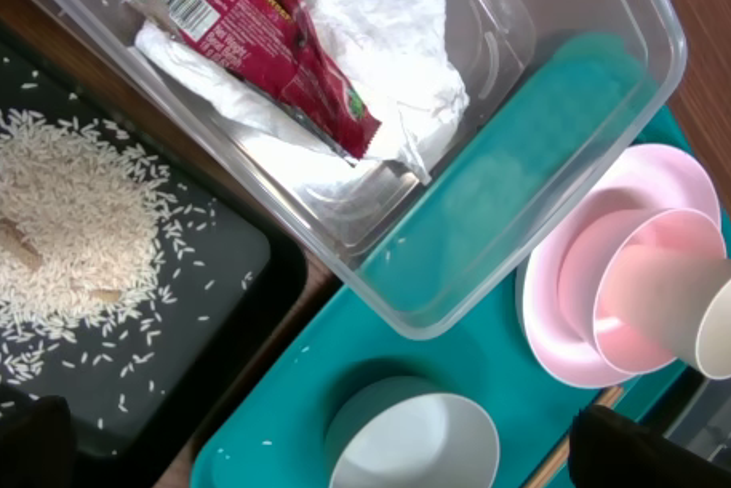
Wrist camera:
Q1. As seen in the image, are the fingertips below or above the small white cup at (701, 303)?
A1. In the image, the fingertips are below the small white cup at (701, 303).

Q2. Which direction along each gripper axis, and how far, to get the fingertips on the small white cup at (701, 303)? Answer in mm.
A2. The gripper should go 226 mm to the right, 97 mm down and 191 mm forward.

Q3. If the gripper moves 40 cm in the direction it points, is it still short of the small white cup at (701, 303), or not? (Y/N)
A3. N

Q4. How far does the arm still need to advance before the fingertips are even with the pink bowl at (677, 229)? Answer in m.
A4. About 0.253 m along the axis.

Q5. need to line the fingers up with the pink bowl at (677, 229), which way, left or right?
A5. Easy: right.

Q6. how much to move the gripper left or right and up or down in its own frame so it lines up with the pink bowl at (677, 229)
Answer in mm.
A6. The sideways and vertical offset from the gripper's axis to the pink bowl at (677, 229) is 244 mm to the right and 77 mm down.

